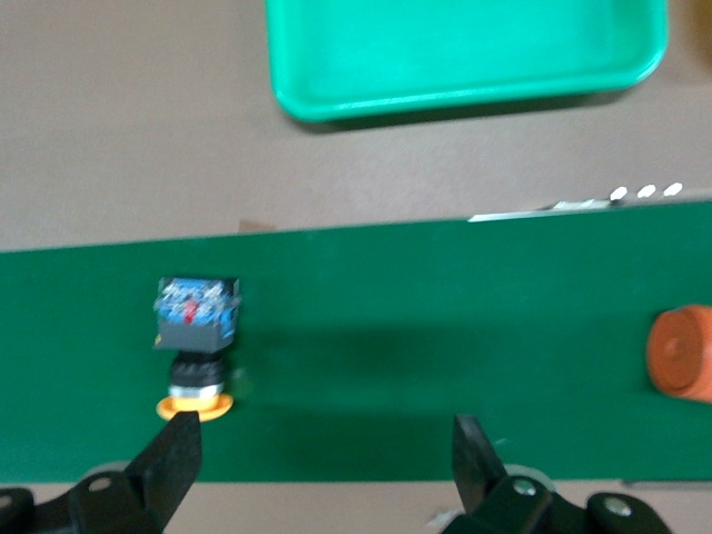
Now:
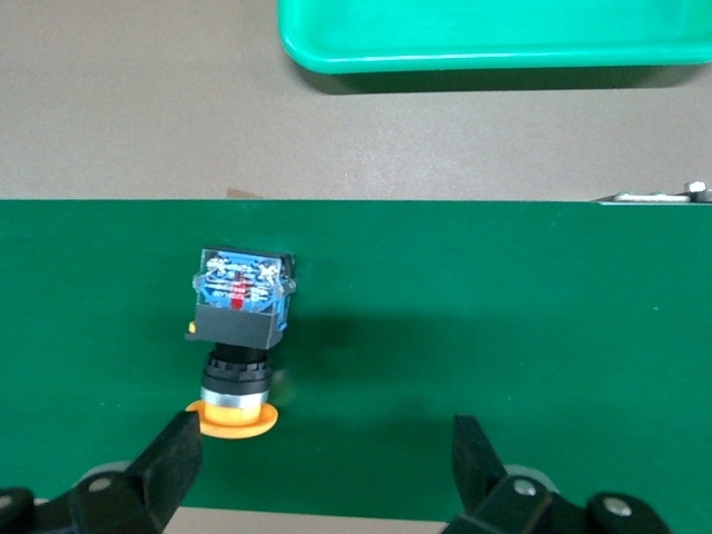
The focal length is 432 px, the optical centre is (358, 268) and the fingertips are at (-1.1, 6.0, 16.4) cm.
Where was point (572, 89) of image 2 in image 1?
[522, 115]
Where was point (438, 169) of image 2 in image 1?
[414, 191]
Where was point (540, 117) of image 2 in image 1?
[496, 140]
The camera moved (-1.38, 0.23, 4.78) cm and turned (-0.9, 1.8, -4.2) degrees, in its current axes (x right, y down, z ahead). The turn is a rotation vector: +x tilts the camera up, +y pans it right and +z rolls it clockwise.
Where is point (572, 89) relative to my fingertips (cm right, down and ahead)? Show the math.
In image 1: (522, 115)
Lens distortion: small
Corrected for the turn = (522, 115) rotated by (0.9, -1.8, 4.2) degrees = (518, 121)
Disparity in x = 518 − 572 = -54 px
Pixels from centre = 518 − 358 = 160 px
Depth = (focal length × move right − pixels from centre × move ahead) / disparity = (432 × (-1.38) − 160 × 4.78) / (-54) = (-596.16 − 764.8) / (-54) = -1360.96 / (-54) = 25.2 cm
Right of the camera ≈ 12.6 cm
Down from the camera ≈ -10.6 cm
From the fingertips = (right, down, depth) − fingertips = (12.6, -10.6, 25.2) − (-1.1, 6.0, 16.4) = (13.7, -16.6, 8.8) cm
Is that point where the fingertips would close? no
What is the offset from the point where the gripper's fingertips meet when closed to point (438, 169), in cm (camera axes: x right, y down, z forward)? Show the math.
In image 1: (414, 191)
Lens distortion: small
Corrected for the turn = (414, 191) rotated by (0.9, -1.8, 4.2) degrees = (406, 188)
Disparity in x = 406 − 438 = -32 px
Pixels from centre = 406 − 358 = 48 px
Depth = (focal length × move right − pixels from centre × move ahead) / disparity = (432 × (-1.38) − 48 × 4.78) / (-32) = (-596.16 − 229.44) / (-32) = -825.6 / (-32) = 25.8 cm
Right of the camera = (x − centre x) × depth / focal length = (438 − 358) × 25.8 / 432 = 4.8 cm
Down from the camera = (y − centre y) × depth / focal length = (169 − 268) × 25.8 / 432 = -5.9 cm
From the fingertips = (right, down, depth) − fingertips = (4.8, -5.9, 25.8) − (-1.1, 6.0, 16.4) = (5.9, -11.9, 9.4) cm
Is that point where the fingertips would close? no
